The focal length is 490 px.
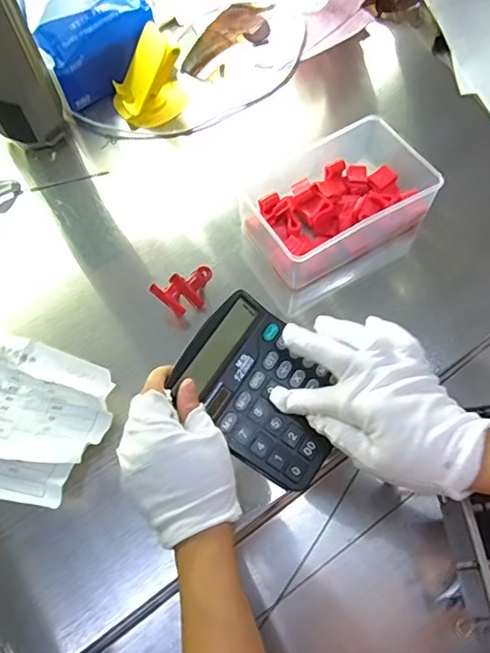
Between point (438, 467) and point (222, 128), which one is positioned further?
point (222, 128)

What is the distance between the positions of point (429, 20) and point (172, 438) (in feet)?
2.071

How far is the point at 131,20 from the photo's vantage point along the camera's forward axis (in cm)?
57.3

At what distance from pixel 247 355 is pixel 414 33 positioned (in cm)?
55.1

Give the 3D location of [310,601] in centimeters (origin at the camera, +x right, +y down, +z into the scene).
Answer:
(14.6, 61.3, 108.7)

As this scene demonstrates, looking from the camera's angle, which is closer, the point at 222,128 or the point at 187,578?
the point at 187,578

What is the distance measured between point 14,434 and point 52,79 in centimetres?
40.3

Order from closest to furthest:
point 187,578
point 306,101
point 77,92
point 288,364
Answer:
point 187,578, point 288,364, point 77,92, point 306,101

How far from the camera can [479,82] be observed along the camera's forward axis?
0.613 meters

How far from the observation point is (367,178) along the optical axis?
0.511m

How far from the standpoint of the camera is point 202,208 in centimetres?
94.0

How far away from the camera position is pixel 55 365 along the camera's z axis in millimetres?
412

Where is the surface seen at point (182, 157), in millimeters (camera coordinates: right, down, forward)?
(-112, -303, 877)

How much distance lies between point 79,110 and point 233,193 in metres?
0.379

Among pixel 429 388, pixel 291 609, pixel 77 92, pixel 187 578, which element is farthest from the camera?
pixel 291 609

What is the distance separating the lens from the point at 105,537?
15.51 inches

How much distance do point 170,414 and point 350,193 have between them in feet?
0.996

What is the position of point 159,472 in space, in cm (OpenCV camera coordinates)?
(-6.2, 10.7, 35.7)

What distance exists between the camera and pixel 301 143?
861 millimetres

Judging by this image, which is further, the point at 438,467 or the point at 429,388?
the point at 429,388

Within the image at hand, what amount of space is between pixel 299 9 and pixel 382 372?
0.562m

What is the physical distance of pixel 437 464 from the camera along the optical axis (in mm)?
342

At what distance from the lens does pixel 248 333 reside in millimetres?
431
